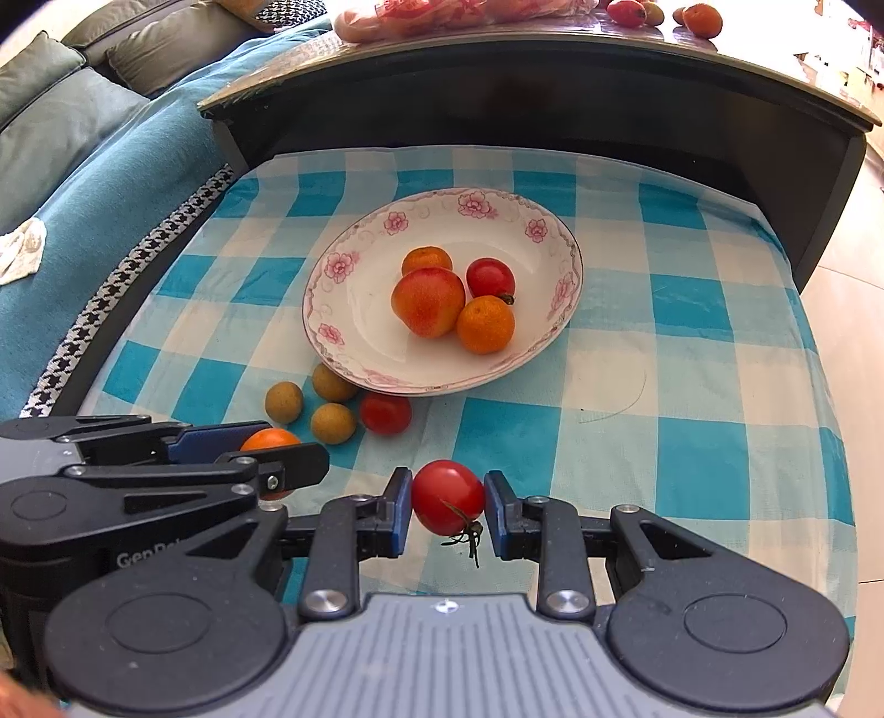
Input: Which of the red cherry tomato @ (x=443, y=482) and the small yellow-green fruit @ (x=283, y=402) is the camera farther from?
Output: the small yellow-green fruit
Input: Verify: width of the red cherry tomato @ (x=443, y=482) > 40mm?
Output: no
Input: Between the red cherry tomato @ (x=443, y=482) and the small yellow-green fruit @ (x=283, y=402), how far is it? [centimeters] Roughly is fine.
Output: about 15cm
